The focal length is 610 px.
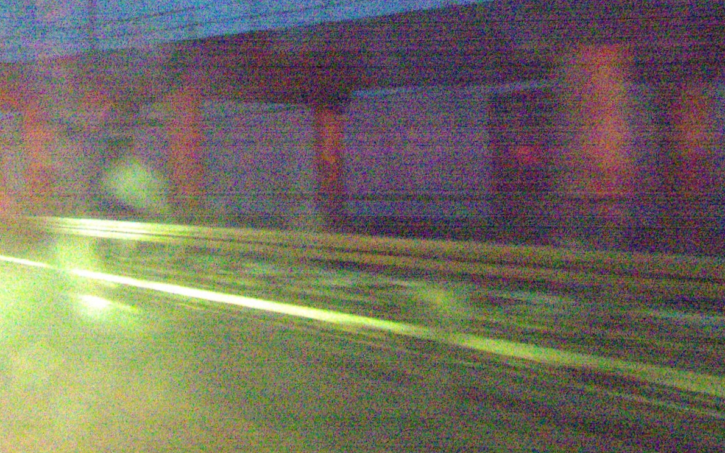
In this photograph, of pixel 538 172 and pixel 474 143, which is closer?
pixel 474 143

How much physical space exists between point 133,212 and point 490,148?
108ft

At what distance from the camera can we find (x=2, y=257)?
11.5 m

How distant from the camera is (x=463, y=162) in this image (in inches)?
1172

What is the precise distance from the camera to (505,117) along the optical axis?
93.2ft

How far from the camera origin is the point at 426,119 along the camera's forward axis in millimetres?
30799

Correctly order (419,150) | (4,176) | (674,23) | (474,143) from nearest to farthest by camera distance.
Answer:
1. (674,23)
2. (474,143)
3. (419,150)
4. (4,176)

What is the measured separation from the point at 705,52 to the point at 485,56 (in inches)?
196

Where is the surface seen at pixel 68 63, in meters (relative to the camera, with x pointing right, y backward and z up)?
(-10.67, -21.17, 5.72)

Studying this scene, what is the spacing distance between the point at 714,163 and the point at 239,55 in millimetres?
13544

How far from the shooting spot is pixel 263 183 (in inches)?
1545

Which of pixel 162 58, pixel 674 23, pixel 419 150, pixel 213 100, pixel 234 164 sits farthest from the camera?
pixel 234 164

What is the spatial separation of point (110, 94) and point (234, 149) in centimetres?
1780

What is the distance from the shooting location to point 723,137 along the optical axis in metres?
22.7

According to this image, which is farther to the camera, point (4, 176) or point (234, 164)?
point (4, 176)

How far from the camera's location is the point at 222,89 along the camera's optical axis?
1980 cm

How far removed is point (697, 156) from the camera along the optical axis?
1668 centimetres

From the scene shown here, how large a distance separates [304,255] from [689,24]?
1074 cm

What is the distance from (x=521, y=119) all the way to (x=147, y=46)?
655 inches

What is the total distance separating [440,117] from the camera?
30335 mm

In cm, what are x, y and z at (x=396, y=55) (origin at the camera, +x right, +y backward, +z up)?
(94, -1652, 459)

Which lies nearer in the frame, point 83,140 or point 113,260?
point 113,260

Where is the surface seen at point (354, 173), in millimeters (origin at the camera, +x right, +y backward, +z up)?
(-437, -34200, 2948)
